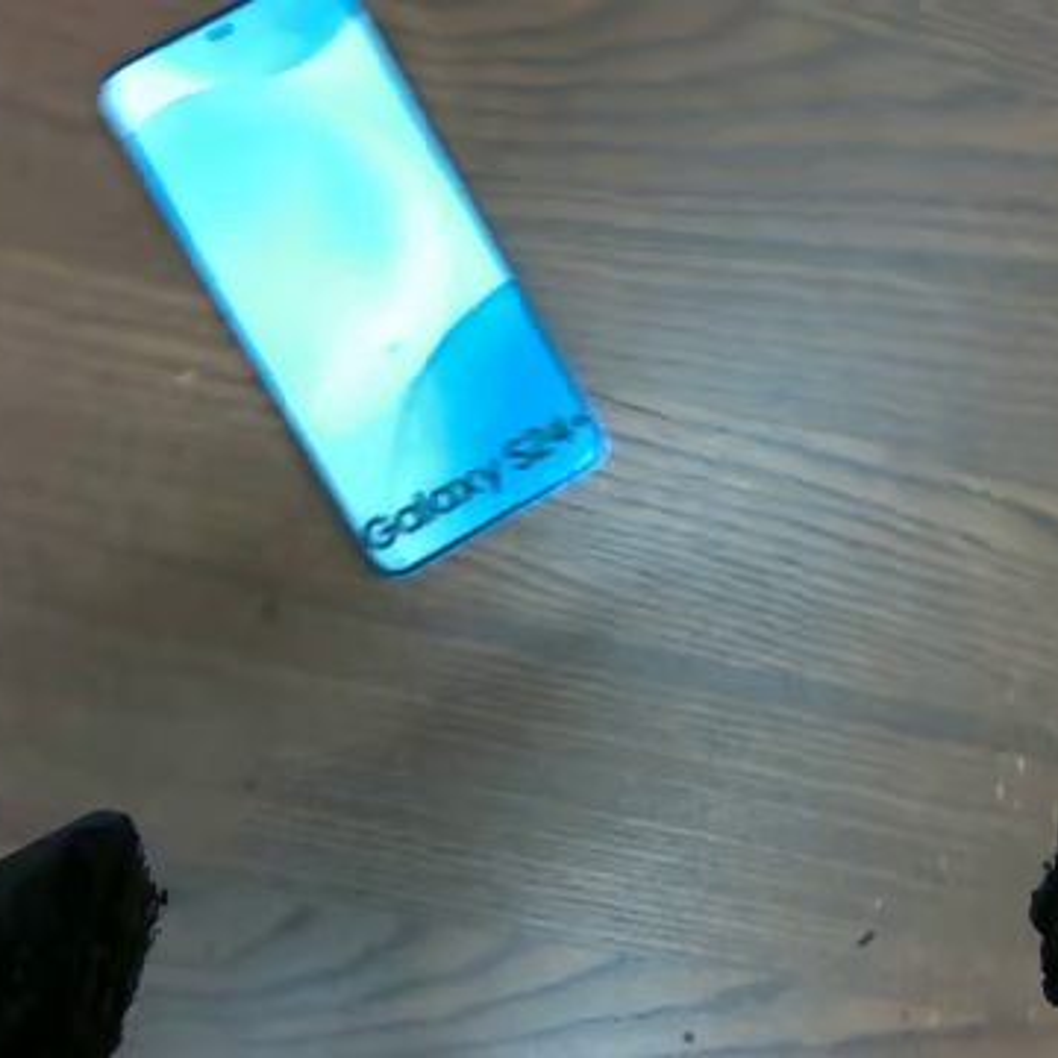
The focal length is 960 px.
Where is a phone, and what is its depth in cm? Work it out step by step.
Pixel: (265, 116)
Edges: (237, 336), (472, 202)
Span in the image = sqrt((472 - 237)^2 + (336 - 202)^2) = 271 px
Actual span ≈ 7.3 cm
Distance = focal length * actual span / span in the image = 960 * 7.3 / 271 = 25.9 cm
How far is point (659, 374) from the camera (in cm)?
27.7
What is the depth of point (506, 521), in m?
0.274
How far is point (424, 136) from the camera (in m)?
0.260
